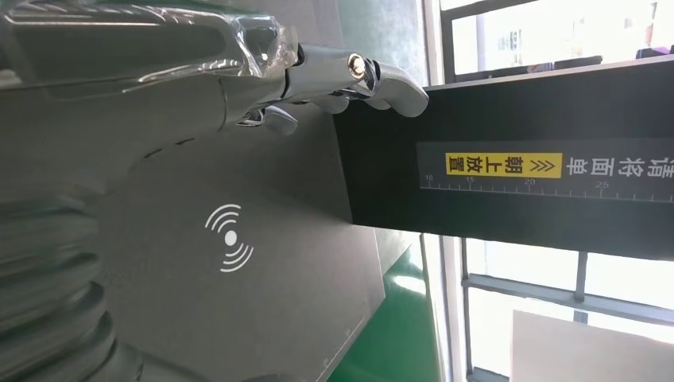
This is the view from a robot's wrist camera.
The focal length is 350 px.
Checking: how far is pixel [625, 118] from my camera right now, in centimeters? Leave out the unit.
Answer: 23.2
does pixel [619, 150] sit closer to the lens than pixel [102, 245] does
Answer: no
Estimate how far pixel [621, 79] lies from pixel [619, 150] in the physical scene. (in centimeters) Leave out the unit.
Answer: 4.8
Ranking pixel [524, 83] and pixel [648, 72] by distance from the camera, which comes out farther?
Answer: pixel [524, 83]
